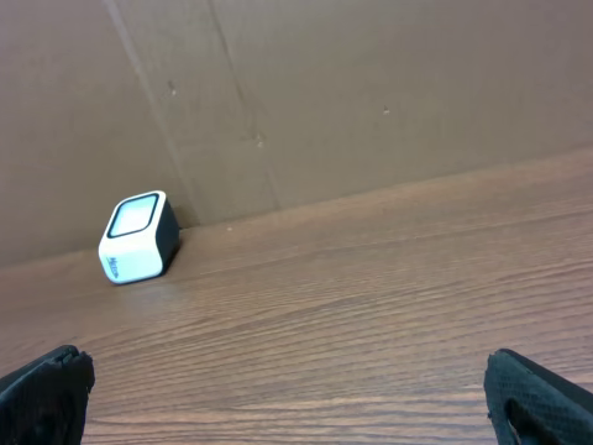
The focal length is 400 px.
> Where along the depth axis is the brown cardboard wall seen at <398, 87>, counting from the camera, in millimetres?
544 mm
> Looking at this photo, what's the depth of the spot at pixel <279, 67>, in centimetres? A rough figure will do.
55 cm
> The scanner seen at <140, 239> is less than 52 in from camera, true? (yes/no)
yes
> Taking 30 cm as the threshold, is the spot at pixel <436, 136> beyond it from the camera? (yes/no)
yes
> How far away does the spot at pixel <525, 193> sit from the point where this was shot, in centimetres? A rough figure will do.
49 cm
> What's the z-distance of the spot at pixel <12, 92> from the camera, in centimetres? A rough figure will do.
63 cm
